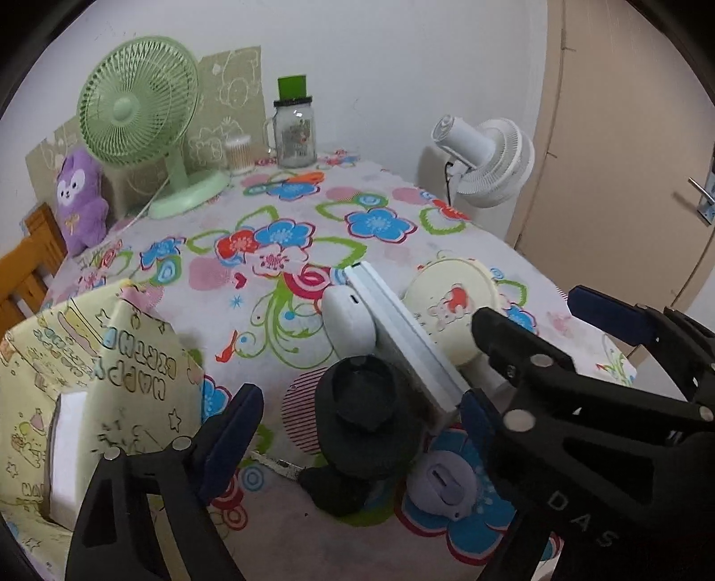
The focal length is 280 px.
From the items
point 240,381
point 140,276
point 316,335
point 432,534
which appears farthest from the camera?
point 140,276

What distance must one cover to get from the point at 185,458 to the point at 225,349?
0.469ft

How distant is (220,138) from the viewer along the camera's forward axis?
0.447 metres

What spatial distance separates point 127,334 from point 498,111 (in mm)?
1123

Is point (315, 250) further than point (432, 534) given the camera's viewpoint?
Yes

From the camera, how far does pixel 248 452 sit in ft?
0.469

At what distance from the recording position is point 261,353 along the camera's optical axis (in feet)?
0.632

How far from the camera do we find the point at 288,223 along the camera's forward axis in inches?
12.34

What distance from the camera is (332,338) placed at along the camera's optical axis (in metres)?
0.191

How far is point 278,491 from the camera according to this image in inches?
5.05

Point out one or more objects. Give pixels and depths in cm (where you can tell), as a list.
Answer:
- grey slab (402,340): 15.0 cm
- yellow box (90,358)
- black holder (369,418): 12.9 cm

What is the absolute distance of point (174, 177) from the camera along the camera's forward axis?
36.5cm

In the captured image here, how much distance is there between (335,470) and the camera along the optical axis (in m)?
0.133

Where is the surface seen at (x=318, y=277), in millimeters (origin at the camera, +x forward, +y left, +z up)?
(244, 37, 31)

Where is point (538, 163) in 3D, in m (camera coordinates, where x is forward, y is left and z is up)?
(0.850, -0.749, 0.625)

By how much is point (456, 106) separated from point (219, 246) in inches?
31.69

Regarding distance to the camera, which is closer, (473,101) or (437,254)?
(437,254)

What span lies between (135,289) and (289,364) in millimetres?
115
